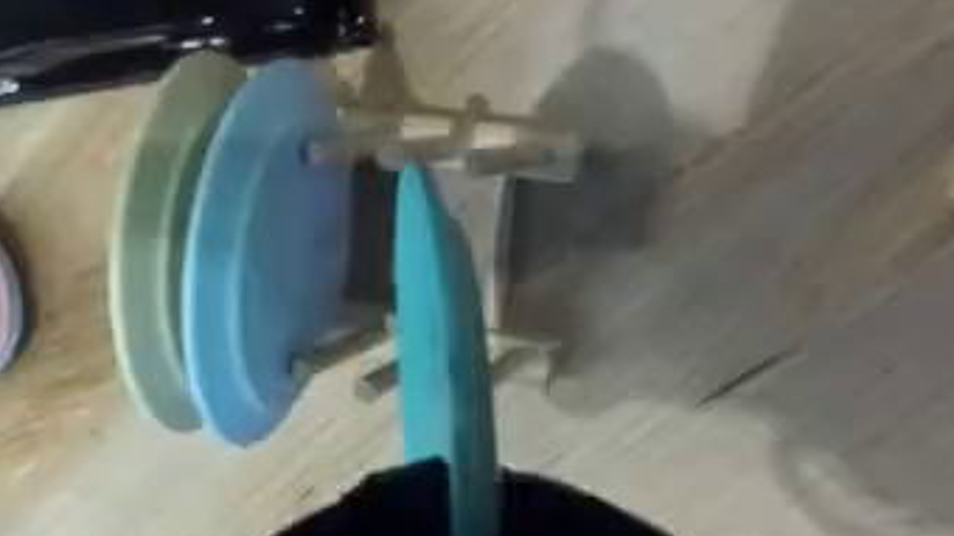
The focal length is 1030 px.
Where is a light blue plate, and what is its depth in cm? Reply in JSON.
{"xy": [270, 203], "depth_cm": 27.5}
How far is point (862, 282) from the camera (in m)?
0.313
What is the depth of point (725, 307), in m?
0.330
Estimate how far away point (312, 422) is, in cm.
39.9
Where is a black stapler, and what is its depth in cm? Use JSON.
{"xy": [77, 35], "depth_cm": 33.4}
